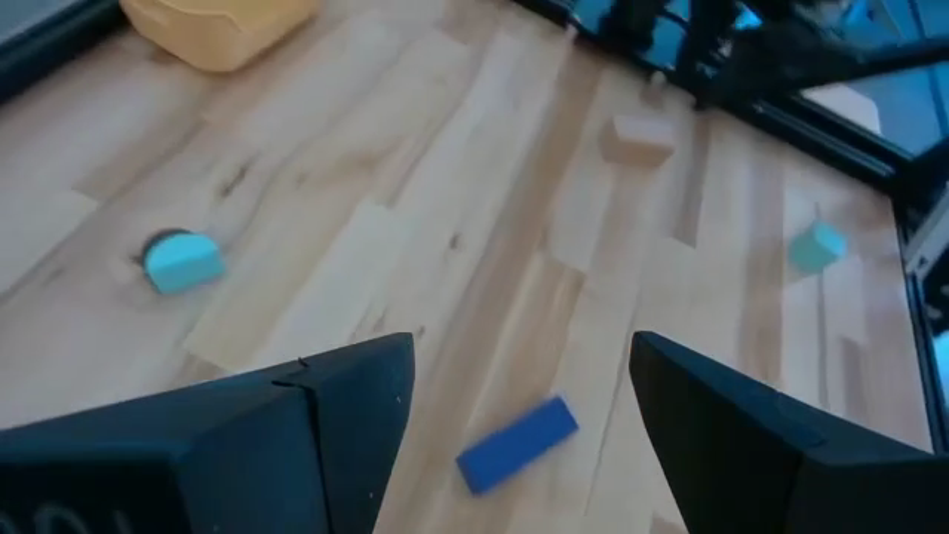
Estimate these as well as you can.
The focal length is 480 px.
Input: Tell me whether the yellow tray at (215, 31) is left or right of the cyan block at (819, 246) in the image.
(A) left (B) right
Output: A
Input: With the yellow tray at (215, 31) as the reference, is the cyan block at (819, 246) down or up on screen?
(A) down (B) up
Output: A
